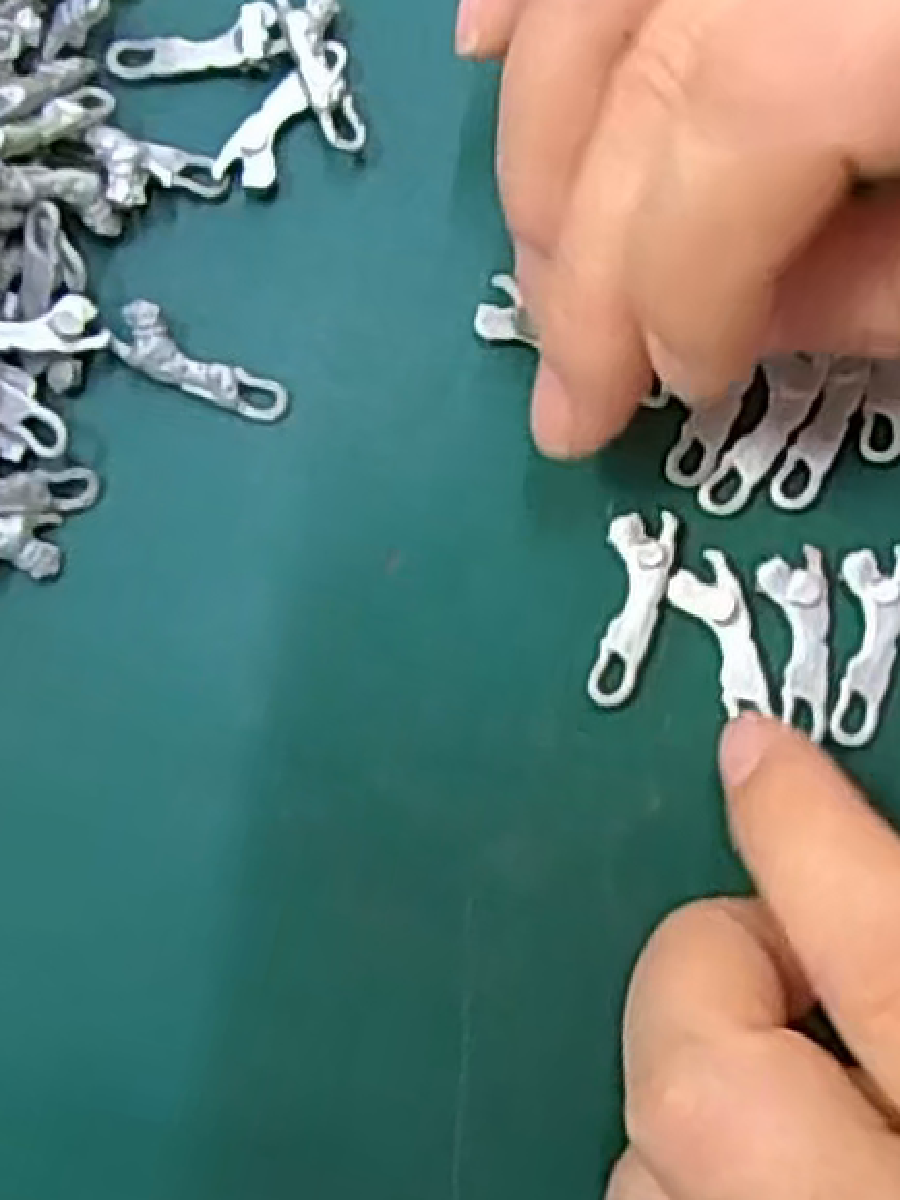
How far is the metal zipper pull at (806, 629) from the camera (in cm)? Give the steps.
Endpoints: (785, 560), (820, 741)
Actual size ≈ 2.6 cm
Size in pixels = √((820 − 785)² + (741 − 560)²) = 184 px
Focal length ≈ 1410 px
Distance from the camera = focal length × actual size ÷ size in pixels = 1410 × 2.6 ÷ 184 = 19.9 cm
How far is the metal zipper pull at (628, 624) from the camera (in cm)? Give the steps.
Endpoints: (638, 513), (611, 710)
Actual size ≈ 2.9 cm
Size in pixels = √((638 − 611)² + (710 − 513)²) = 199 px
Distance from the camera = focal length × actual size ÷ size in pixels = 1410 × 2.9 ÷ 199 = 20.5 cm
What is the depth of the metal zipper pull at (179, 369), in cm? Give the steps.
Endpoints: (120, 314), (283, 418)
Actual size ≈ 2.9 cm
Size in pixels = √((283 − 120)² + (418 − 314)²) = 193 px
Distance from the camera = focal length × actual size ÷ size in pixels = 1410 × 2.9 ÷ 193 = 21.2 cm
